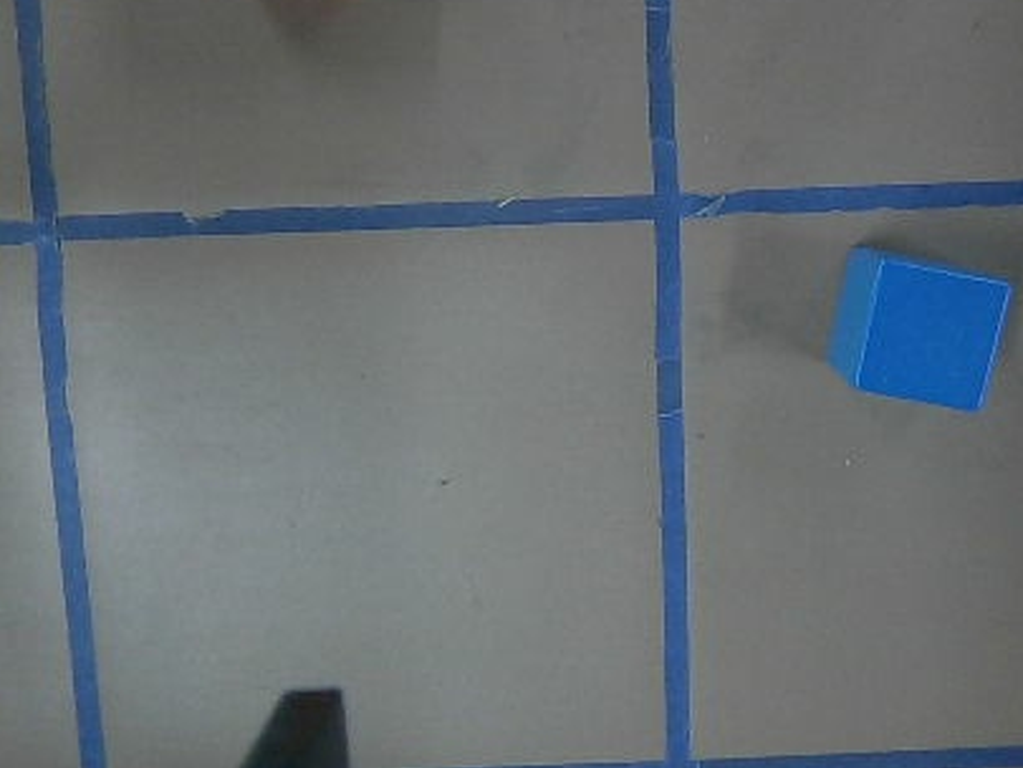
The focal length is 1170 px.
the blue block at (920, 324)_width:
6.0 cm
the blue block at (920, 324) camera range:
42.3 cm
